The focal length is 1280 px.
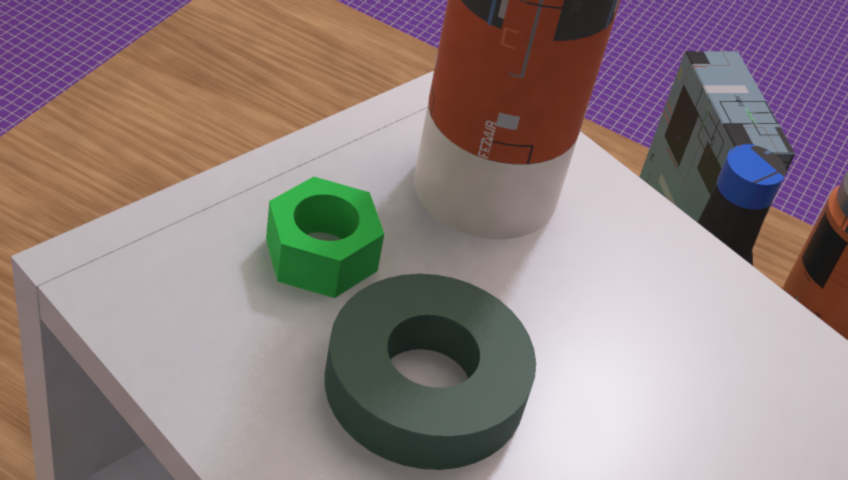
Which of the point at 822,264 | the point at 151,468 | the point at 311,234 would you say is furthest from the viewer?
the point at 822,264

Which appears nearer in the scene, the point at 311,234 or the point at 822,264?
the point at 311,234

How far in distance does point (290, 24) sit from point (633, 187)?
0.571 m

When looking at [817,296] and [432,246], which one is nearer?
[432,246]

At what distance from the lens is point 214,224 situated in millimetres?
489

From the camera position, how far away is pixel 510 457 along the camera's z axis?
0.433m

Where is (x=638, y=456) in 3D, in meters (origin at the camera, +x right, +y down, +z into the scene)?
(0.074, 0.074, 0.441)

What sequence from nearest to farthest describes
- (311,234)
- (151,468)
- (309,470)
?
(309,470) → (311,234) → (151,468)

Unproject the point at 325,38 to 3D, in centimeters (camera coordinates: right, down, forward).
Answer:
(-8.0, -16.4, 104.7)

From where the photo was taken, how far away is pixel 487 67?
0.451m

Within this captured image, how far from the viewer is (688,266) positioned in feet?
1.679

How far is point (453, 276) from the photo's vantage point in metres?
0.488

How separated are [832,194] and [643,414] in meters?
0.398

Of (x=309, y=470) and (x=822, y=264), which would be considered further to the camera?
(x=822, y=264)

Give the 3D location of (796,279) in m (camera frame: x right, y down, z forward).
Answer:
(0.241, 0.026, 0.831)

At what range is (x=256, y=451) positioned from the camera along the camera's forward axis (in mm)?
419

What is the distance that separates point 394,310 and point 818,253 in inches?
17.37

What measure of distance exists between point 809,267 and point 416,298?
1.441ft

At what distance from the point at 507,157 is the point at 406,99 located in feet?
0.316

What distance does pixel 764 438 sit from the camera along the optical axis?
0.455 metres

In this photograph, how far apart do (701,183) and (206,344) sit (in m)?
0.403

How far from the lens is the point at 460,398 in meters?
0.423

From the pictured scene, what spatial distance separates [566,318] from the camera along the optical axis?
0.482 metres
